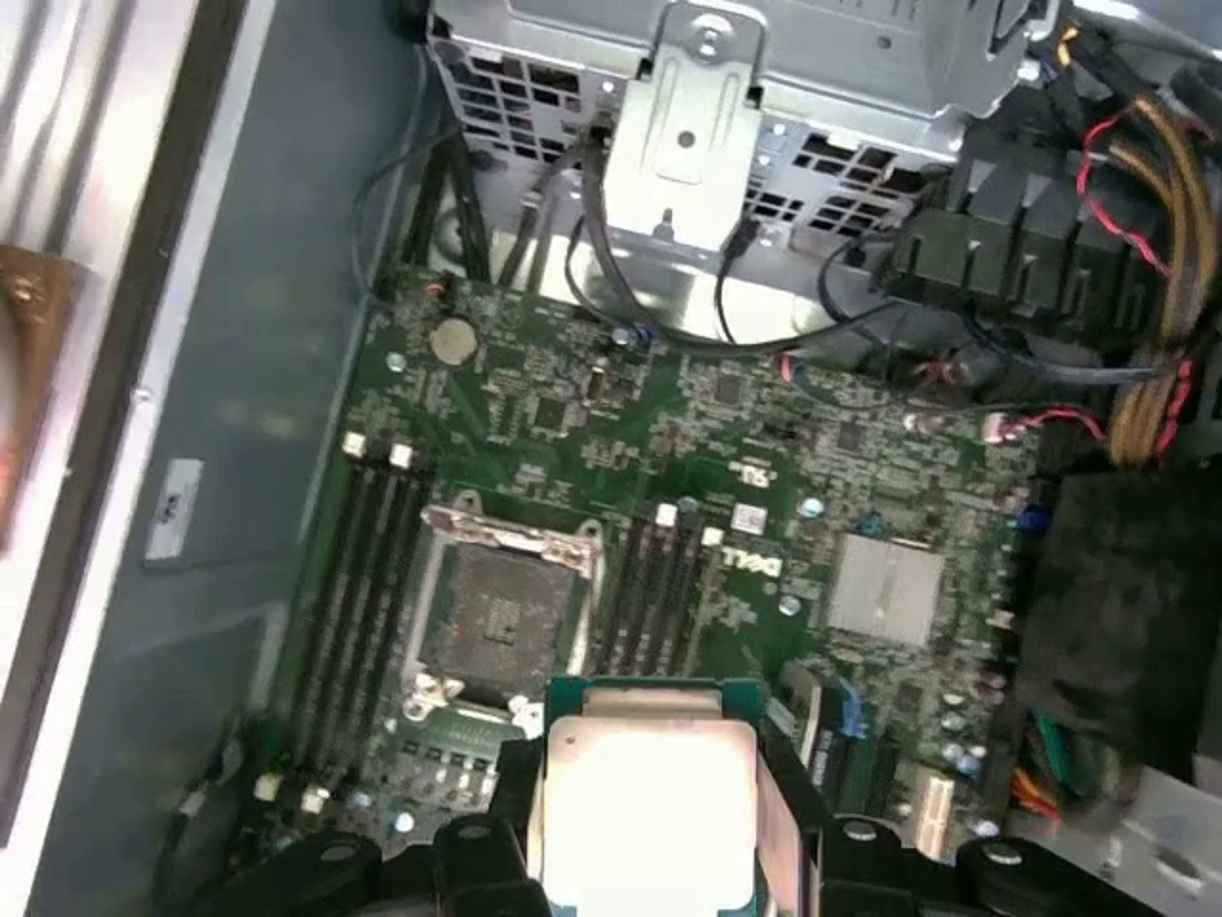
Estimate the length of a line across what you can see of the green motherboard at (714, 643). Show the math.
True size: about 30.5 cm
Edges: (309, 553), (991, 706)
Apparent size = sqrt((991 - 309)^2 + (706 - 553)^2) = 699 px
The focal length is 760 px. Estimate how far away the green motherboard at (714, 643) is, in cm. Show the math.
Distance from the camera = focal length * true size / apparent size = 760 * 30.5 / 699 = 33.2 cm
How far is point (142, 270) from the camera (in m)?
0.185
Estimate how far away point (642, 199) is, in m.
0.258
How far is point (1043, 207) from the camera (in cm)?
26.4
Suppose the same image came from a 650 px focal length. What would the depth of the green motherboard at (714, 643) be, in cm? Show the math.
Distance from the camera = focal length * true size / apparent size = 650 * 30.5 / 699 = 28.4 cm
